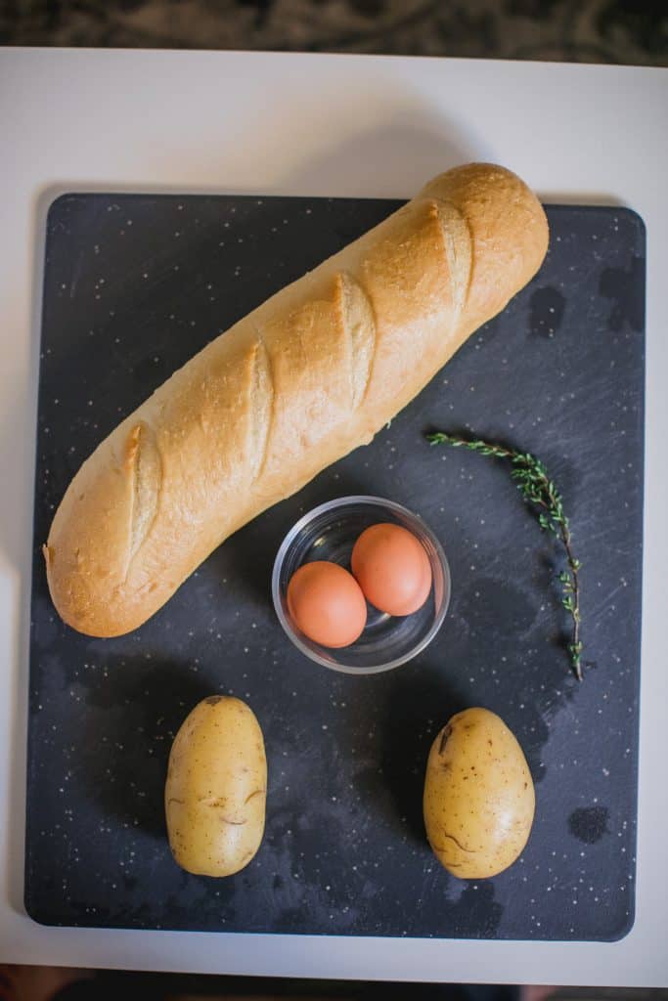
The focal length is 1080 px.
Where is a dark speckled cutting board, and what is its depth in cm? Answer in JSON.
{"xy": [236, 630], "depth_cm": 65.3}
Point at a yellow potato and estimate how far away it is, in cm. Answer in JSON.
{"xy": [216, 789], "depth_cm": 59.9}
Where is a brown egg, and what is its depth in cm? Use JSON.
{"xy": [391, 569], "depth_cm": 59.5}
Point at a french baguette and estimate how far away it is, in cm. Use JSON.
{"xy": [289, 392], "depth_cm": 58.4}
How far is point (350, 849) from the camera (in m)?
0.651
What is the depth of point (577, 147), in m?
0.665
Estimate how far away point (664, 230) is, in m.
0.668
